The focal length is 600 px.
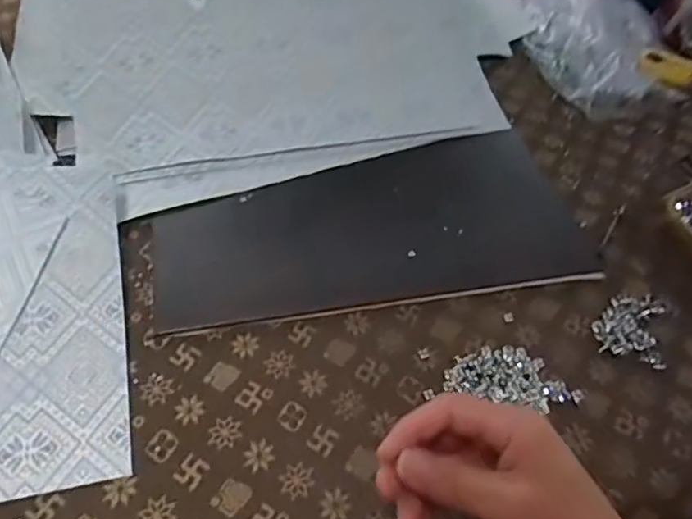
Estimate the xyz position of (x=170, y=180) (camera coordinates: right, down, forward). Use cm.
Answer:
(-17.1, -7.7, 58.5)

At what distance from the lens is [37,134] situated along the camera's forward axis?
0.584 metres

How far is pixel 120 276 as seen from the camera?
492mm

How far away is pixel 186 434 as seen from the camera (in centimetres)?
43.3

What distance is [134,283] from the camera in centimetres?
51.4

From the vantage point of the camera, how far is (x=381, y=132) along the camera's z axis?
0.640 m

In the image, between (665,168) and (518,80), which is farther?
(518,80)

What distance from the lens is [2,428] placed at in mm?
422

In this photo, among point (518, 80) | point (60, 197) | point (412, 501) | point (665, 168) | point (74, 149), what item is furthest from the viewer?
point (518, 80)

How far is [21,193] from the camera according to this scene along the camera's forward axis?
0.498 m

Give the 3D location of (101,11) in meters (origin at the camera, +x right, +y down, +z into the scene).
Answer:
(-0.261, -0.266, 0.644)

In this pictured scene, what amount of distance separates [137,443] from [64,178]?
239 mm

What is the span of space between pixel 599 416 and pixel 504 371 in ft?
0.255

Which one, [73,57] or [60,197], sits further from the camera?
[73,57]

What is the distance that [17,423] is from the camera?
42.5cm

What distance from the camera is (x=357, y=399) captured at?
460 millimetres

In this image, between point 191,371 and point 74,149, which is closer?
point 191,371

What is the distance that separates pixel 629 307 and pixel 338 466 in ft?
0.961

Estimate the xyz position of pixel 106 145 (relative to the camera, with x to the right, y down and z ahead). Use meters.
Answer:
(-0.236, -0.112, 0.592)

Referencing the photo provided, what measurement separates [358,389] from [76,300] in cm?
23.4

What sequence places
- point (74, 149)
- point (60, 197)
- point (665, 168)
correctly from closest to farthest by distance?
point (60, 197)
point (74, 149)
point (665, 168)

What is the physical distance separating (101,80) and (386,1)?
1.051 ft

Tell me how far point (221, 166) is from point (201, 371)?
0.222m
